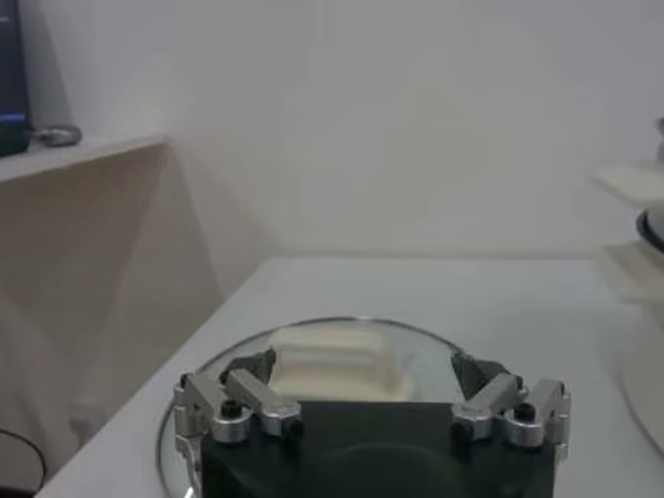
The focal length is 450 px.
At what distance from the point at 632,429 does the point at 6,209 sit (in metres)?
0.980

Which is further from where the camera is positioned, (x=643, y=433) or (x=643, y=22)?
(x=643, y=22)

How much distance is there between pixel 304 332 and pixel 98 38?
1.949ft

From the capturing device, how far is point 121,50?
2.225 feet

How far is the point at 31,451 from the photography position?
104.2cm

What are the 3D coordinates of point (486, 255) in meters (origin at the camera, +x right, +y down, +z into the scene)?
(0.226, 0.009, 0.646)

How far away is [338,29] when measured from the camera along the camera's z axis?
0.600 metres

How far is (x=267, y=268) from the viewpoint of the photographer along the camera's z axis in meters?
0.672

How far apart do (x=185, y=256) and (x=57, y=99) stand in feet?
1.047

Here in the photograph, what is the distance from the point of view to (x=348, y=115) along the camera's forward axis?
0.633 meters

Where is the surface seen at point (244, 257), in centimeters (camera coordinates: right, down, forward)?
(-14.4, 1.5, 74.3)

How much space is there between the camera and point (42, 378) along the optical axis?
3.127 feet

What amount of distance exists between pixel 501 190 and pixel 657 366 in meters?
0.368

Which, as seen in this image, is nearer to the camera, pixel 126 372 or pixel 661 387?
pixel 661 387

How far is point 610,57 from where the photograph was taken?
54.0 centimetres

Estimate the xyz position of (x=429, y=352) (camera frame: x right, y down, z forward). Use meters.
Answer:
(0.096, 0.101, 0.432)

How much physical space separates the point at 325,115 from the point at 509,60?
0.253 metres

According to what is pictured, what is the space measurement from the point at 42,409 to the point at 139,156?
0.652 meters

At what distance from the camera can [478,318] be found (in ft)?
1.606

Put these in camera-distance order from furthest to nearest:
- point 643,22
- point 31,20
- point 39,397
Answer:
1. point 39,397
2. point 31,20
3. point 643,22

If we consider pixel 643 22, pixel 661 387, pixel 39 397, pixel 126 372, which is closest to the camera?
pixel 661 387

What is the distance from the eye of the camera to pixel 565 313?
0.483 meters
